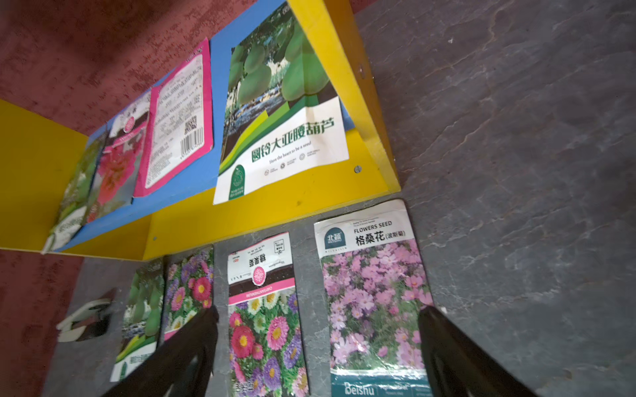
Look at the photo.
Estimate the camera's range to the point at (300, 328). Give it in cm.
26.0 cm
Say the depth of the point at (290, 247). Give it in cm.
30.3 cm
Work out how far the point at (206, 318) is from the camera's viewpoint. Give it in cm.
8.8 cm
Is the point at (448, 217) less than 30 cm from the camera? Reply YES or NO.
YES
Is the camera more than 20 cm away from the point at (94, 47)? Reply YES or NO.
YES
